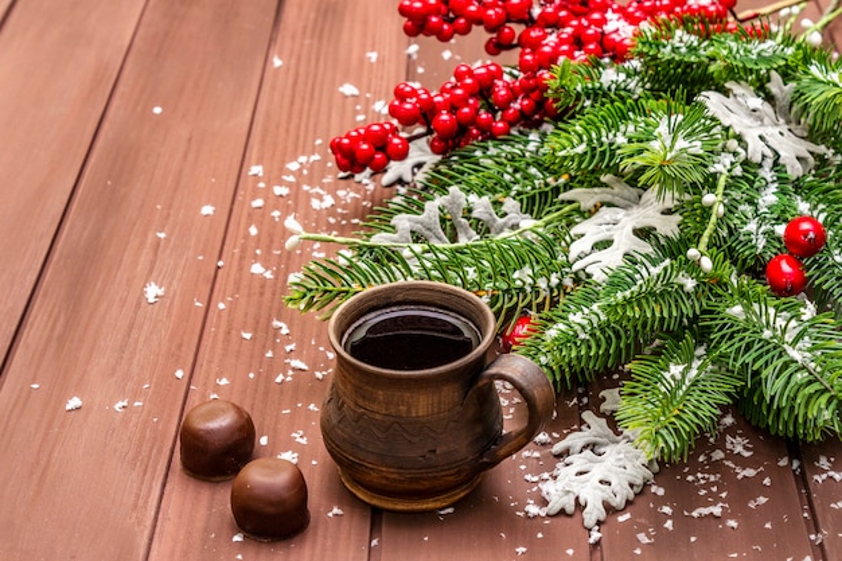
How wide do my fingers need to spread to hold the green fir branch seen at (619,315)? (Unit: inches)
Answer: about 1.5 inches
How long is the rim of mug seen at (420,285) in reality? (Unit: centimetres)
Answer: about 7.6 centimetres
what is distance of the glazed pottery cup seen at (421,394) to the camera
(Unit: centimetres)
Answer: about 81.8 centimetres
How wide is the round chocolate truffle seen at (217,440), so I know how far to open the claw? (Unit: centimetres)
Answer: about 3.5 centimetres
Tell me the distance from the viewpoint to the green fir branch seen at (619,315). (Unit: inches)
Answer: about 34.5 inches
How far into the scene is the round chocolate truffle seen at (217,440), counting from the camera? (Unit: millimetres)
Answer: about 865 millimetres
